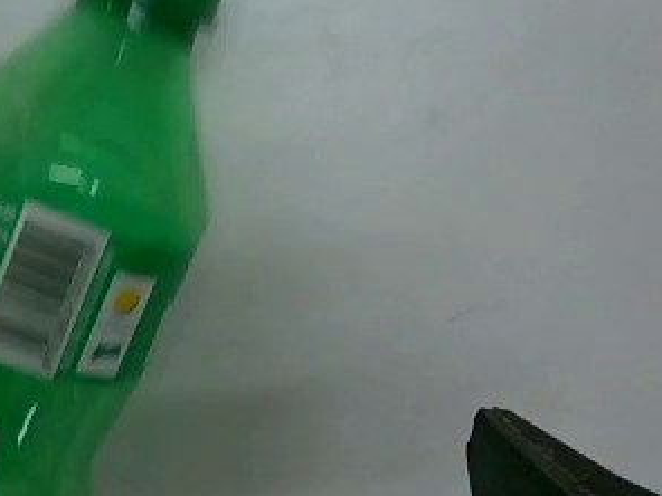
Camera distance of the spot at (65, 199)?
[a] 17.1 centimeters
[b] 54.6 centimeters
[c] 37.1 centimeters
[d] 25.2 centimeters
a
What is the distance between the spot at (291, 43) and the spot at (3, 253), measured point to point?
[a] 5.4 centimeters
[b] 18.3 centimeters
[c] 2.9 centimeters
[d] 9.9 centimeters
d
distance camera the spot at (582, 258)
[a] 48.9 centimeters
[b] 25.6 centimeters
b
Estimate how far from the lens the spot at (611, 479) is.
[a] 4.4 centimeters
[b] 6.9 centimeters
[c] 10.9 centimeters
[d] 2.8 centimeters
c
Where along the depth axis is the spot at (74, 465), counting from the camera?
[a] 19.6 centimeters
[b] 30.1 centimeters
a
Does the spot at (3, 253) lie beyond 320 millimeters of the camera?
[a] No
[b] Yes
a
